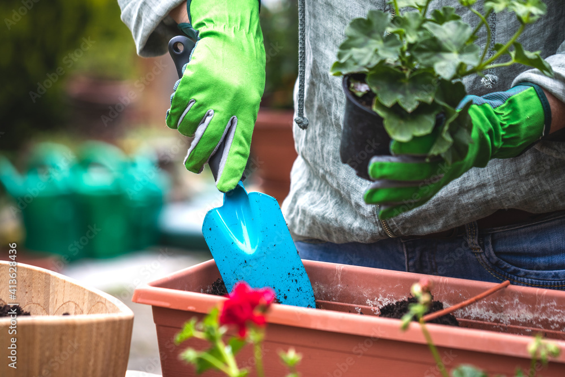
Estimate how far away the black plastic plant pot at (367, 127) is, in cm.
139.3
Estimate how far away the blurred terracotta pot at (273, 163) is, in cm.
332.1
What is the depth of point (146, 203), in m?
4.513
